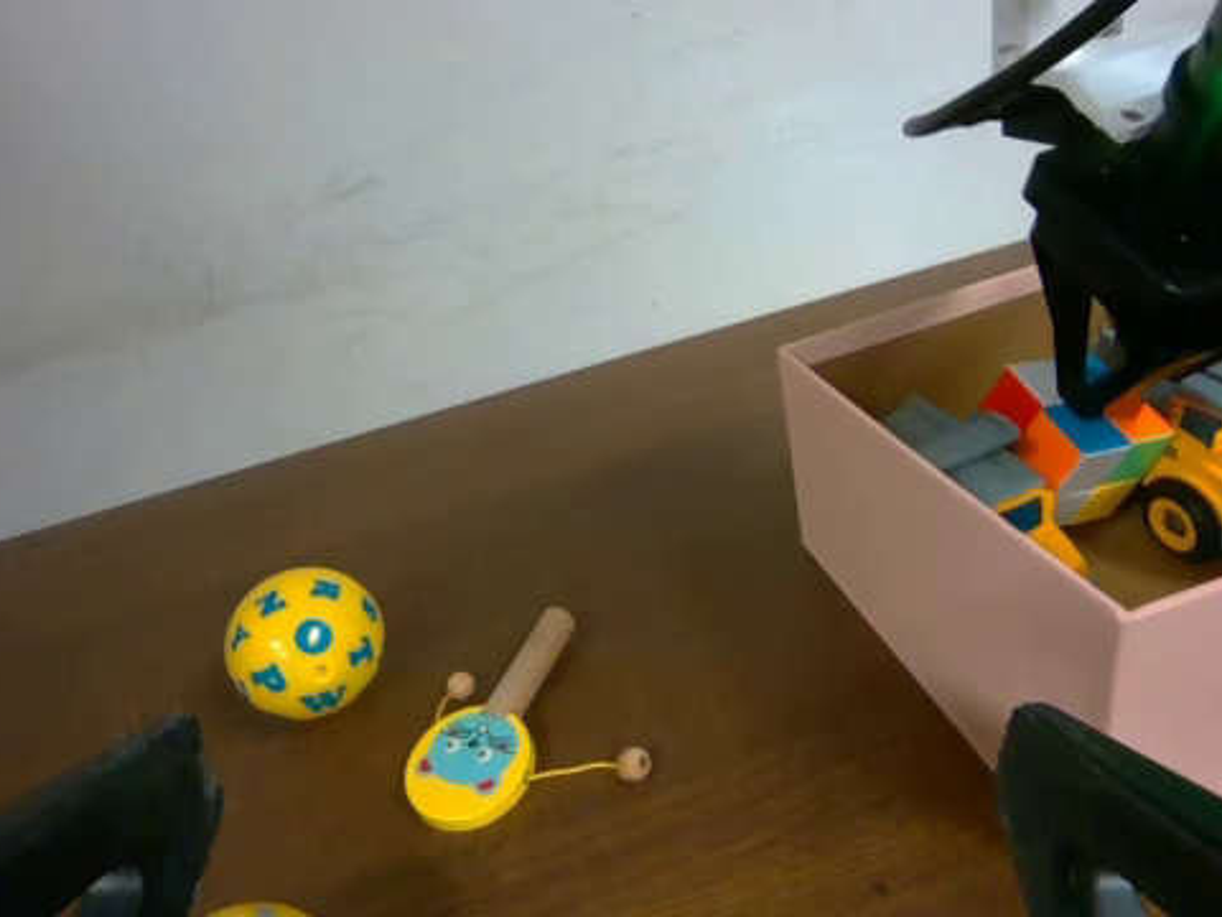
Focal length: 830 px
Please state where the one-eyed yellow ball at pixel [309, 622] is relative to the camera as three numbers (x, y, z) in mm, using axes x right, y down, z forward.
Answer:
(-122, 65, 331)
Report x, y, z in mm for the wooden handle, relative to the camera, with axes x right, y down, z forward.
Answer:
(-33, 84, 346)
